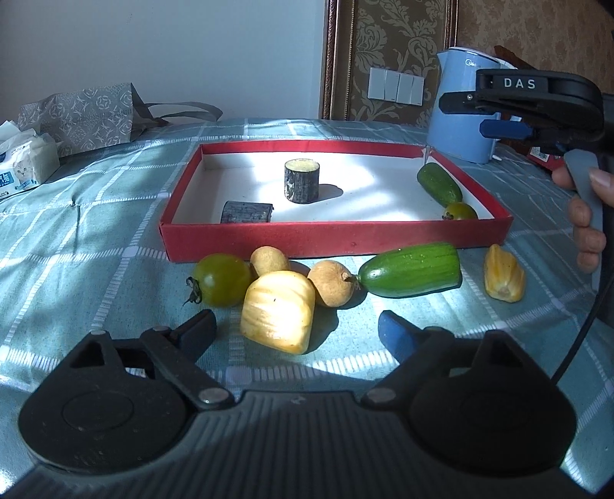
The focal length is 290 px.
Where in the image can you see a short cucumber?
(412, 268)

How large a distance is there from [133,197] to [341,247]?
233 millimetres

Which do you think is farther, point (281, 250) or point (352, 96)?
point (352, 96)

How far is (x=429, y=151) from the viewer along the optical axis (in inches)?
14.20

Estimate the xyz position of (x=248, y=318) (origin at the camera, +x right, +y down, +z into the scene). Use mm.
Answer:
(-25, 38, 143)

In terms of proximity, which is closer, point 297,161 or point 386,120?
point 297,161

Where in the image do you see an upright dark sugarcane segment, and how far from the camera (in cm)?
[301,180], 25.6 cm

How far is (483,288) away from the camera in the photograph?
19.0 cm

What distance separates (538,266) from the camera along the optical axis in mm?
213

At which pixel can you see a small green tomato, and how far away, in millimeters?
[460, 212], 228 millimeters

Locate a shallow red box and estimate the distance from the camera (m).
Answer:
[334,233], 0.197 m

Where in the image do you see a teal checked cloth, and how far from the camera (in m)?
[96, 215], 0.246 m

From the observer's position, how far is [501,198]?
1.122ft

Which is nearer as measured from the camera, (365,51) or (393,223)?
(393,223)

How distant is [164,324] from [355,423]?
138mm

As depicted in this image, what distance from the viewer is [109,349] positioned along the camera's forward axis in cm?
7.2

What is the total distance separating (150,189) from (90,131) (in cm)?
27.7

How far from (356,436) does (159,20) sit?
0.869 meters

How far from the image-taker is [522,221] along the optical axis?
28.9 cm

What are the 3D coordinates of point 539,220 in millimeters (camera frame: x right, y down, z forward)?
(343, -32, 297)

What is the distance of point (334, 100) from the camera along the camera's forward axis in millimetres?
662

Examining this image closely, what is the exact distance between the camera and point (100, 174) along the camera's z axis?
336 millimetres
